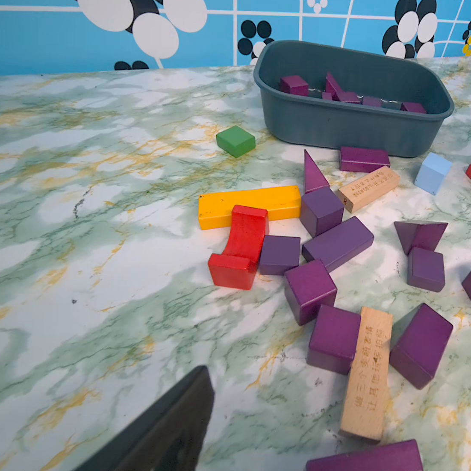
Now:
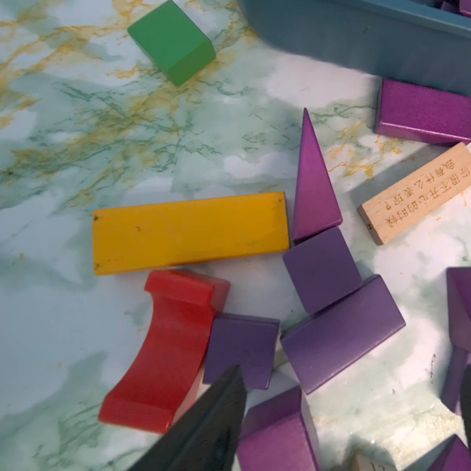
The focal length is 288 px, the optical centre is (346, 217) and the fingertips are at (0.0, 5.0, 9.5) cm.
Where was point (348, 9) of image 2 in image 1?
[319, 108]
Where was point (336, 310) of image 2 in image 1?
[333, 230]
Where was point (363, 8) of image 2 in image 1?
[326, 106]
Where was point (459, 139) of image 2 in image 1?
[383, 164]
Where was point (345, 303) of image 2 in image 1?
[338, 227]
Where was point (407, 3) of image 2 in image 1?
[344, 103]
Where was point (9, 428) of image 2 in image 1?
[131, 308]
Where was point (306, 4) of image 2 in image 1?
[301, 111]
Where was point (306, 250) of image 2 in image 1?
[314, 194]
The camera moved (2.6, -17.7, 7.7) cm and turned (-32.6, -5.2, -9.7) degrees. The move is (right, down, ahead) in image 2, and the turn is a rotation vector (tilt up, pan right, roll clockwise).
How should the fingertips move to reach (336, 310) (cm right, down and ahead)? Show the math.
In image 1: (333, 230)
Lens distortion: small
Without the rotation = (333, 230) rotated by (32.6, 5.2, 9.7) degrees = (373, 51)
Disparity in y = 51 - 310 = -259 px
Pixels from centre = 51 - 217 = -166 px
Depth = (focal length × move down - pixels from centre × move ahead) / disparity = (288 × (-17.7) - (-166) × 7.7) / (-259) = (-5097.6 - (-1278.2)) / (-259) = -3819.4 / (-259) = 14.7 cm
Right of the camera ≈ -0.5 cm
Down from the camera ≈ 4.5 cm
From the fingertips = (right, down, depth) - fingertips = (-0.5, 4.5, 14.7) - (0.0, 5.0, 9.5) = (-0.5, -0.5, 5.2) cm
Between the fingers? no
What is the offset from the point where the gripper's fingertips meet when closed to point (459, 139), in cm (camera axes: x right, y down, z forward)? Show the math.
In image 1: (383, 164)
Lens distortion: small
Without the rotation = (383, 164) rotated by (32.6, 5.2, 9.7) degrees = (457, -41)
Disparity in y = -41 - 139 = -180 px
Pixels from centre = -41 - 217 = -258 px
Depth = (focal length × move down - pixels from centre × move ahead) / disparity = (288 × (-17.7) - (-258) × 7.7) / (-180) = (-5097.6 - (-1986.6)) / (-180) = -3111 / (-180) = 17.3 cm
Right of the camera ≈ 6.7 cm
Down from the camera ≈ -4.4 cm
From the fingertips = (right, down, depth) - fingertips = (6.7, -4.4, 17.3) - (0.0, 5.0, 9.5) = (6.7, -9.4, 7.8) cm
Between the fingers? no
